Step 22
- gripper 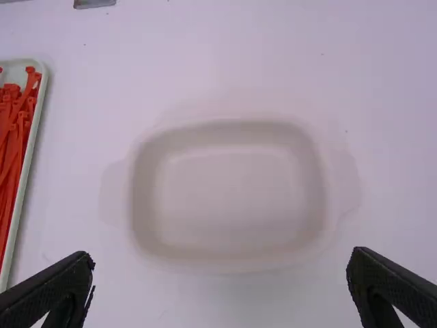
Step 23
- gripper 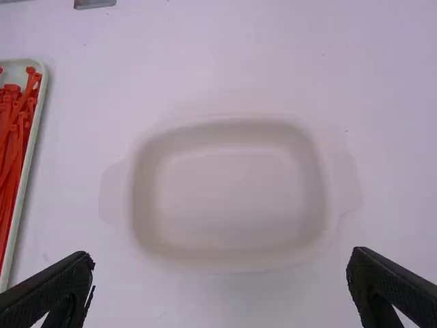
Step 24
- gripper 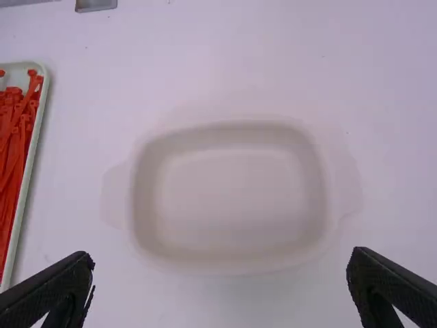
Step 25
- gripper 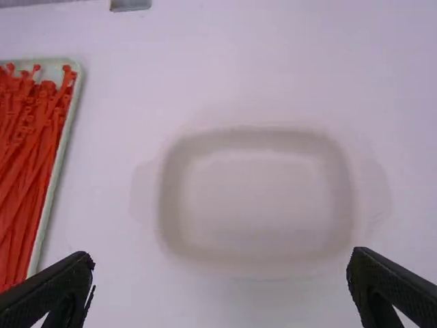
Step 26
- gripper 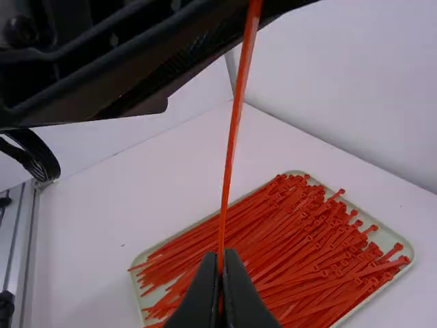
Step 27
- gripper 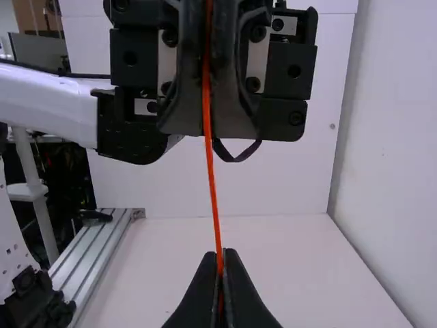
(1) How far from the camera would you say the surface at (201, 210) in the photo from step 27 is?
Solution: 34.9 inches or so.
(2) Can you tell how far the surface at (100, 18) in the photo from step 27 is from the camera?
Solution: 26.6 inches or so.
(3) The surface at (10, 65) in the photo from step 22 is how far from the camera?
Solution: Approximately 13.9 inches.
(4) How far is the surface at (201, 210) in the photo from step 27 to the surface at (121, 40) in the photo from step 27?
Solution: I get 30.9 inches.
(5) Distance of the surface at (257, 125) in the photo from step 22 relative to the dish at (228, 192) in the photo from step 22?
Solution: About 2.9 inches.
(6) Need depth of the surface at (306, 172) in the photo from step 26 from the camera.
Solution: It's about 21.4 inches away.
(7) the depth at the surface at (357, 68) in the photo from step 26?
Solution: The surface at (357, 68) in the photo from step 26 sits about 19.3 inches away.
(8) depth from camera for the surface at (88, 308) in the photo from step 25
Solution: It's about 10.3 inches away.
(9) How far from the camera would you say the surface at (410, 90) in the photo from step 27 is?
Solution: The depth is 21.9 inches.
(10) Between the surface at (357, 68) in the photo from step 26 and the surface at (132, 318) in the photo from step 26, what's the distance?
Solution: That's roughly 22.2 inches.
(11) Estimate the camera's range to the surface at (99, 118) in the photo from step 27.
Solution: Maybe 8.8 inches.
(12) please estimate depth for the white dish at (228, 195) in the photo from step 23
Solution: Estimated at 10.9 inches.
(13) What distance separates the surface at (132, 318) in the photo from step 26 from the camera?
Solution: Approximately 15.2 inches.
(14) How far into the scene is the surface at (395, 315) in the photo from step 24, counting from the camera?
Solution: It's roughly 3.1 inches from the lens.
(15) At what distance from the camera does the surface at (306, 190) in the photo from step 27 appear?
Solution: Roughly 34.5 inches.
